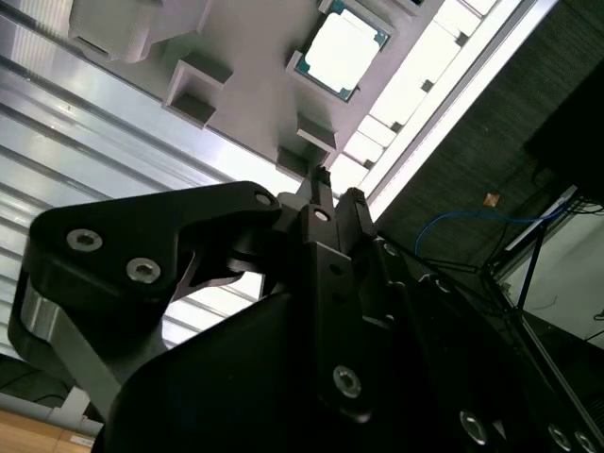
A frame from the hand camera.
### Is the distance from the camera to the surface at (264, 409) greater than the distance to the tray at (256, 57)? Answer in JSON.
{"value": false}

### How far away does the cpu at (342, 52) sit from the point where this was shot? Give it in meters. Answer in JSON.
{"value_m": 0.264}

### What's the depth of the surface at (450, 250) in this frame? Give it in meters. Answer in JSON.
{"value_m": 1.321}

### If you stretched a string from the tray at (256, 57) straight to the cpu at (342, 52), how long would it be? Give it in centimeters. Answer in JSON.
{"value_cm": 6.5}

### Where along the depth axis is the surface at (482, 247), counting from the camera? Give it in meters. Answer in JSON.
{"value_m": 1.312}

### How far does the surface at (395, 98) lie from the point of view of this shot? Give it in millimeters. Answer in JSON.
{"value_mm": 300}

